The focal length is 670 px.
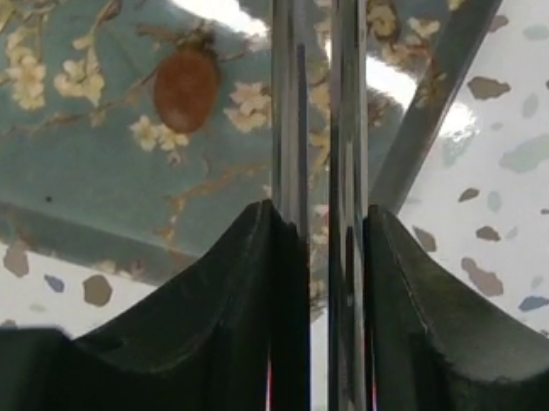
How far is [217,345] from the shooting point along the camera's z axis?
0.250ft

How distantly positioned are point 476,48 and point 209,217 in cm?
14.3

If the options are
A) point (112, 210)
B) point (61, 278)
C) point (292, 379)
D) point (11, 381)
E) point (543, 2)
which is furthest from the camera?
point (61, 278)

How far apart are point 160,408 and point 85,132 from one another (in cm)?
26.0

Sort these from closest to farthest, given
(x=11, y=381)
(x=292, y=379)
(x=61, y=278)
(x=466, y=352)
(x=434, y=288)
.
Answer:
(x=11, y=381) < (x=466, y=352) < (x=434, y=288) < (x=292, y=379) < (x=61, y=278)

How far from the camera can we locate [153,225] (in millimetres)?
318

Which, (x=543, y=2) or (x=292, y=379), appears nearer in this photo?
(x=292, y=379)

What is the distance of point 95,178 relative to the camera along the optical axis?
30.6cm

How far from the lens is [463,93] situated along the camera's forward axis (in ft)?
0.949

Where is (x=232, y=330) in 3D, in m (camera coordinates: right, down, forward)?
(-0.005, 0.015, 0.083)

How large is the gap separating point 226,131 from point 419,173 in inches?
3.61

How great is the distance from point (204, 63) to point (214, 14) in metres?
0.024

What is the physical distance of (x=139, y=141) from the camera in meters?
0.296

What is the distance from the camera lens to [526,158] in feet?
0.997

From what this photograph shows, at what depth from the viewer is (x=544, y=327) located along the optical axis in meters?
0.352

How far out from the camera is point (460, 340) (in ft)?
0.245

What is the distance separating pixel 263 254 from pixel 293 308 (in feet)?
0.046

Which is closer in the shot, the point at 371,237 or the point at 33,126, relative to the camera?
the point at 371,237

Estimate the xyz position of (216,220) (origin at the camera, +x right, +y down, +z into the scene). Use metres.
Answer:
(-0.027, 0.007, 0.317)

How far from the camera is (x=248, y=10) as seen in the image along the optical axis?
266 mm

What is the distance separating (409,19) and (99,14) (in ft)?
0.415

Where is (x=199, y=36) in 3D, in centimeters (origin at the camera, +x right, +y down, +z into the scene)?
(-3.1, -7.0, 27.2)

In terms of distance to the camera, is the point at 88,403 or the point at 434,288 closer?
the point at 88,403
